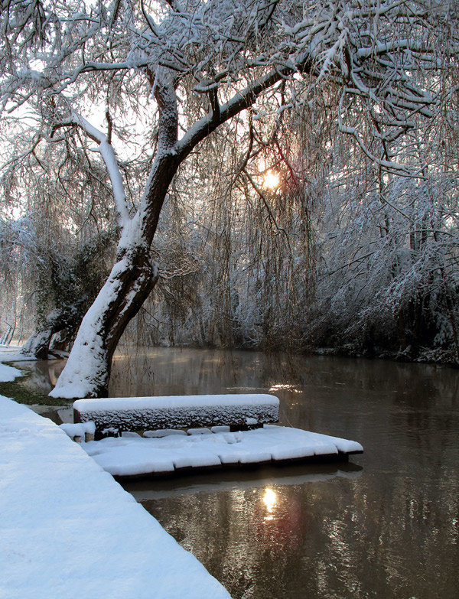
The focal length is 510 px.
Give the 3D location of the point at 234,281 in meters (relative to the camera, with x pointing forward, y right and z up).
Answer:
(8.48, 0.08, 0.31)

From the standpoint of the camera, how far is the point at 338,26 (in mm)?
3346

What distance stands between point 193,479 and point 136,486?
1.87 feet

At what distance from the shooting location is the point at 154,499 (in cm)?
427

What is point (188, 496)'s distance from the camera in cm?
439

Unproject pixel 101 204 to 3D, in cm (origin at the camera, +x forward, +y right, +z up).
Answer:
(1159, -293, 217)

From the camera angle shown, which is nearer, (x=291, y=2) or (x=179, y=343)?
(x=291, y=2)

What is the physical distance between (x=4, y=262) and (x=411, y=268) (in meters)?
12.1

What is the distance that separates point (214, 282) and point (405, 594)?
480 cm

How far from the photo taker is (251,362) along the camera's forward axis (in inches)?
665

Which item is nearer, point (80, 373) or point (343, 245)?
point (80, 373)

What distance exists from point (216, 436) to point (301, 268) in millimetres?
2606

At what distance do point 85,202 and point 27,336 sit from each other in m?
37.3

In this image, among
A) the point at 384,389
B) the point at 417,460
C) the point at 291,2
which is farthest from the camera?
the point at 384,389

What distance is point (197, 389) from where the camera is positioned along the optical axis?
10.9m

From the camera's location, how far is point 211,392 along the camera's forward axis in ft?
33.1

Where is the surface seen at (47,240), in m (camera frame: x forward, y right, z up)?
(11.02, -3.96, 1.28)

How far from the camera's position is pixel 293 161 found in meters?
6.89

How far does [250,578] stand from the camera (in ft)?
9.71

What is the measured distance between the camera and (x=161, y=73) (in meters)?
6.68

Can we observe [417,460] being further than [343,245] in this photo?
No

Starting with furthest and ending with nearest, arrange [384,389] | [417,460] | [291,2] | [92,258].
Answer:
[92,258]
[384,389]
[417,460]
[291,2]

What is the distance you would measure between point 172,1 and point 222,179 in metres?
2.51
